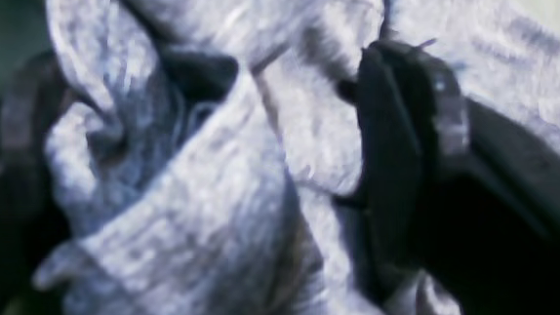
(1) Please compute the straight-line distance between pixel (522, 194) and pixel (50, 312). [m] A rough figure will do. Number only.
Solution: 0.08
(2) How far away does pixel (441, 168) sit from the point where this was shot (m)? A rough figure will do. Number only.
Solution: 0.08
(3) Taking depth into account, what's the distance between pixel (507, 157) and pixel (28, 139) (m)? A rough figure will do. Number only.
Solution: 0.07
(4) I'm wondering how far pixel (441, 168) is from pixel (176, 74). [m] A rough figure will do. Number only.
Solution: 0.05
(5) Is pixel (522, 194) nearer than 0.03 m to the camera or not?
Solution: no
